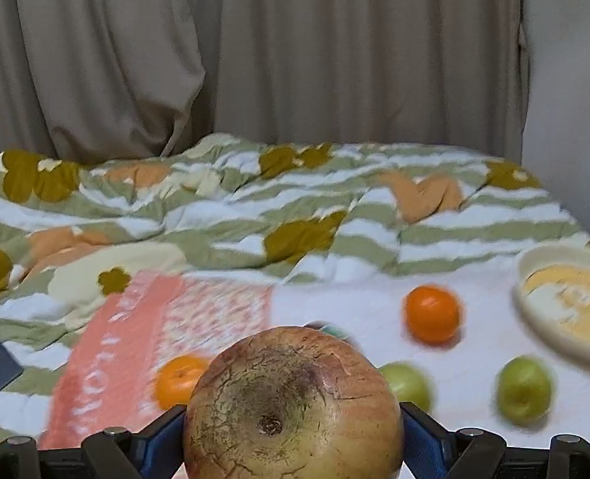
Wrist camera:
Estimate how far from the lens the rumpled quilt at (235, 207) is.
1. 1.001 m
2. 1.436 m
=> 1
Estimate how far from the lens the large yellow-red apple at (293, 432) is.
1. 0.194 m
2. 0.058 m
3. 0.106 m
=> 3
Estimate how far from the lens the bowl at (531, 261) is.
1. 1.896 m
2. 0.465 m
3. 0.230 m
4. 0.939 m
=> 2
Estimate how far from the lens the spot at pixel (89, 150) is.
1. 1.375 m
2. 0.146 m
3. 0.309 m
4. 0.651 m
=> 1
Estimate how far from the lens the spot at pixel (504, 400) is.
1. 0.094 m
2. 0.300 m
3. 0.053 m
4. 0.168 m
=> 2
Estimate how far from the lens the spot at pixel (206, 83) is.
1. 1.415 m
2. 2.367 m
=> 1
